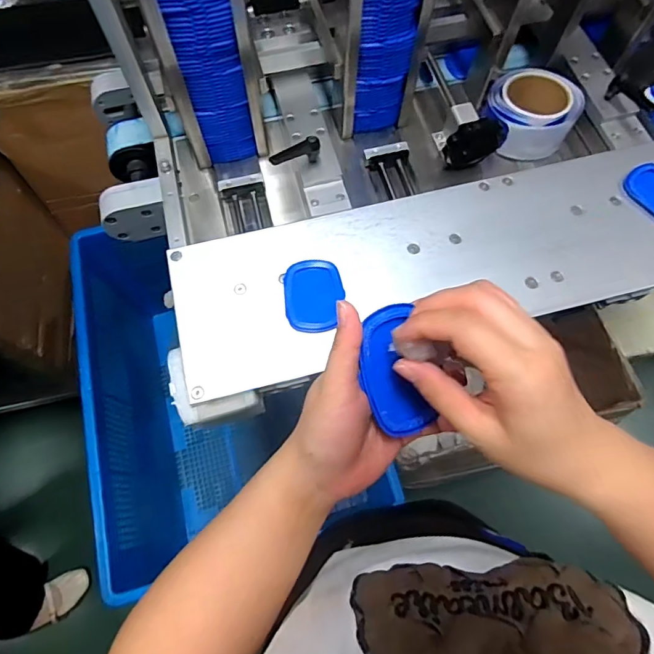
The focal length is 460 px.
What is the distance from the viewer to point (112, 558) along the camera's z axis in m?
0.858

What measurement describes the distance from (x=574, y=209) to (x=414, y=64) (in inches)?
10.05

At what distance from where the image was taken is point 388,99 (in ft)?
1.923

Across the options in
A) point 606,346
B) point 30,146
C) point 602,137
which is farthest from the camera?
point 606,346

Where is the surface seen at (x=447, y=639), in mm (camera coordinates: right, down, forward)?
(56, 145, 230)

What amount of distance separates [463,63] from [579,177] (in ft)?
0.892

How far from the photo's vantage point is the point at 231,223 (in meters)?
0.590

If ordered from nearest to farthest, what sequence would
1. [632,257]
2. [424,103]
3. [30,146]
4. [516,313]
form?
[516,313], [632,257], [424,103], [30,146]

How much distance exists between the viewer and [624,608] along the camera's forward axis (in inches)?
9.76

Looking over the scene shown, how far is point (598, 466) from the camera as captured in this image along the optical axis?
0.862 feet

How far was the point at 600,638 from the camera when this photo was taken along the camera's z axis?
0.756 ft

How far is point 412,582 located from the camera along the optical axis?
0.270 m

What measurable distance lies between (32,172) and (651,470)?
44.53 inches

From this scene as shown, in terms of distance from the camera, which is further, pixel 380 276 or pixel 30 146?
pixel 30 146

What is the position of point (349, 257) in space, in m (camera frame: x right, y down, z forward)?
(0.023, -0.081, 0.520)

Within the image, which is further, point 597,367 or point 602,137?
point 597,367

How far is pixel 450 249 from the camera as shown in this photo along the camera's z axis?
1.717 feet

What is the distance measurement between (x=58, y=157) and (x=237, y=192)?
0.599 m

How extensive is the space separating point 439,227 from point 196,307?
287 mm

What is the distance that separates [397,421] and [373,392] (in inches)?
1.04

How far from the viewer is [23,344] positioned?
90.7 cm

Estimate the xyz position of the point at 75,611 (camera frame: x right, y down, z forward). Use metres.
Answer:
(-0.640, 0.711, 1.210)

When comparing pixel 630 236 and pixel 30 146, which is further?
pixel 30 146
